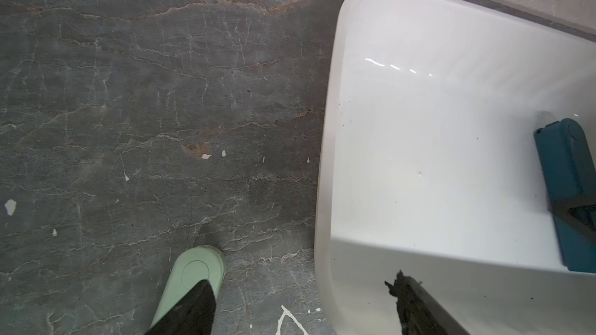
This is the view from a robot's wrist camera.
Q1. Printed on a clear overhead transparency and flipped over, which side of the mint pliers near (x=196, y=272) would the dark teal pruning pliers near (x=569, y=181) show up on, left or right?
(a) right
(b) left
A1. b

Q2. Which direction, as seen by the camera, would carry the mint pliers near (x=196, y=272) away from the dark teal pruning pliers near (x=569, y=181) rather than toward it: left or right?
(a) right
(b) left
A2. b

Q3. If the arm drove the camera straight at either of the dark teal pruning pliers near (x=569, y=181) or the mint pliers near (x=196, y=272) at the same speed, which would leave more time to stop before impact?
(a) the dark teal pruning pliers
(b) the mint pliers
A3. a

